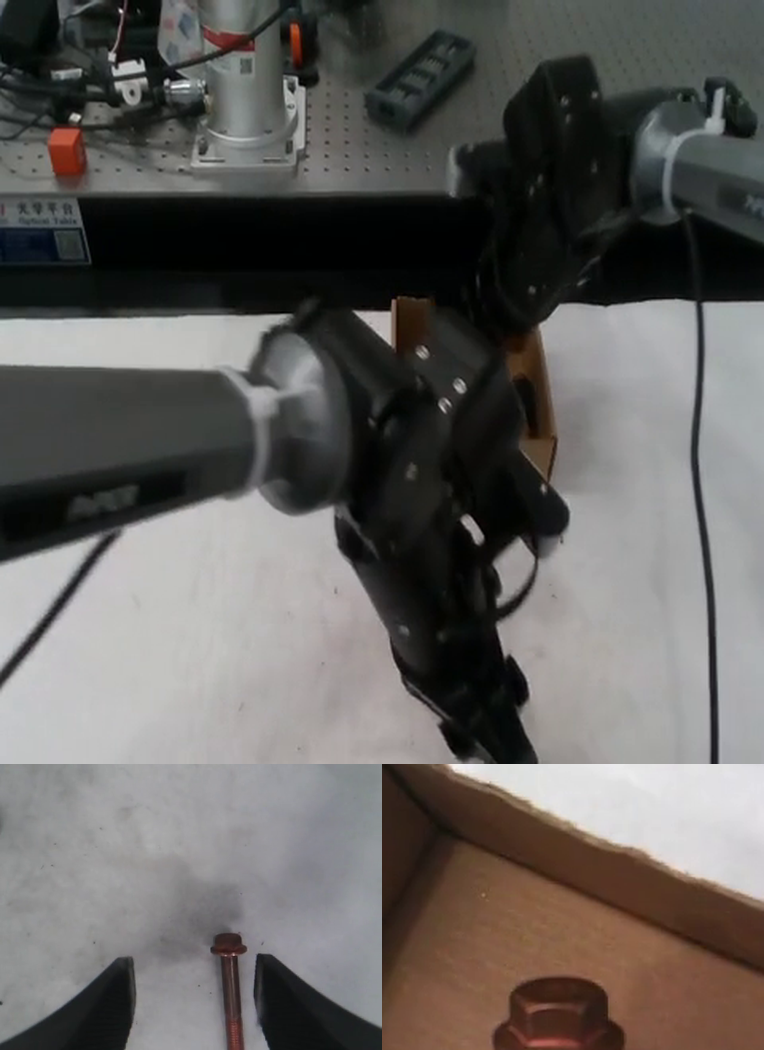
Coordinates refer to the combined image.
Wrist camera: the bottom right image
For my depth test, please say which of pixel column 479, row 773 and pixel column 718, row 891 is the farther object.
Answer:
pixel column 479, row 773
Find out if pixel column 549, row 841 is farther than 9 cm from the camera
(Y/N)
Answer:
Y
What's the depth to pixel column 452, row 1001? (in centimeters) Number only.
Answer:
19
How far into the scene is pixel column 385, row 873, counting from the camera? (in centimeters) Number only.
Answer:
18
